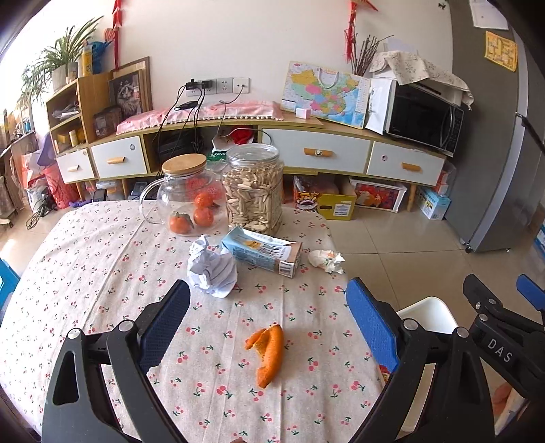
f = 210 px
* **how much farther pixel (261, 256) is than pixel (364, 393) (m):** 0.132
* **true distance pixel (261, 256) to pixel (401, 125) (m):** 0.831
* **pixel (257, 49) range from camera (m):** 0.773
* **pixel (221, 205)-to-pixel (401, 125) depth gap (m):** 0.288
